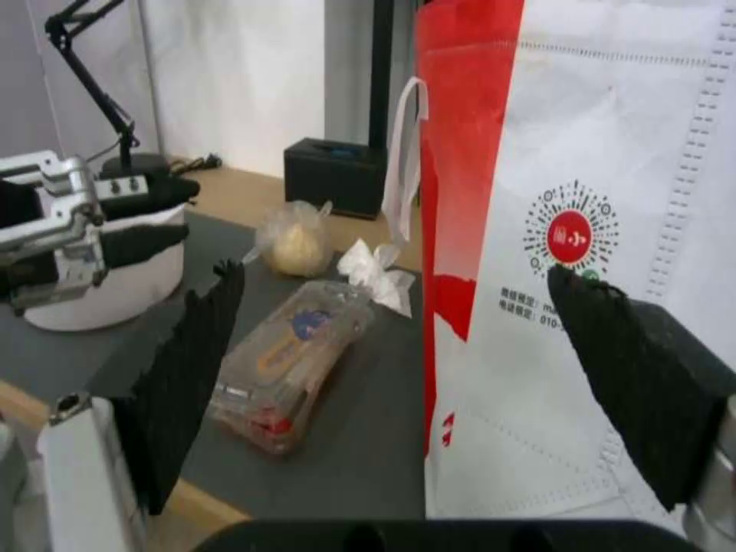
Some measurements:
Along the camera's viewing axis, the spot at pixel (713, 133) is 173 mm out.
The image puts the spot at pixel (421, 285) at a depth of 589 mm.
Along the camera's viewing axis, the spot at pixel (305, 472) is 327 mm out.
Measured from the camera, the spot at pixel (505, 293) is 224 mm away.
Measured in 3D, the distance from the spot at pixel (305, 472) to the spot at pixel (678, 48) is 329 mm.
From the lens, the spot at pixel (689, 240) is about 182 mm away.
